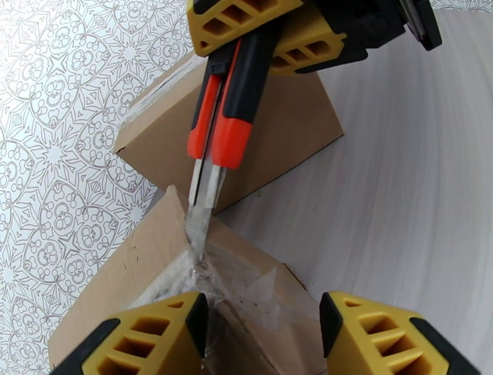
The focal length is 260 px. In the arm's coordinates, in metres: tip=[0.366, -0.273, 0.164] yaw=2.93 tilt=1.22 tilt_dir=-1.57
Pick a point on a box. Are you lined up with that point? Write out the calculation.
Box: pixel (296, 123)
Where the gripper would land if it went straight down: (348, 327)
Error right in the picture ≈ -0.007 m
Error up in the picture ≈ 0.207 m
Picture right, in the arm's axes = (cos(yaw), sin(yaw)) = (cos(2.93), sin(2.93)) = (-0.978, 0.210)
Picture up, in the arm's axes = (-sin(yaw), cos(yaw)) = (-0.210, -0.978)
Move = error right * picture right + error up * picture up = -0.007 * (-0.978, 0.210) + 0.207 * (-0.210, -0.978) = (-0.037, -0.204) m
Goal = tip + move = (0.366, -0.273) + (-0.037, -0.204) = (0.329, -0.477) m
Length of the move = sqrt((-0.037)^2 + (-0.204)^2) = 0.207 m
Lined up (within 0.02 m)? 0.207 >= 0.02, so no
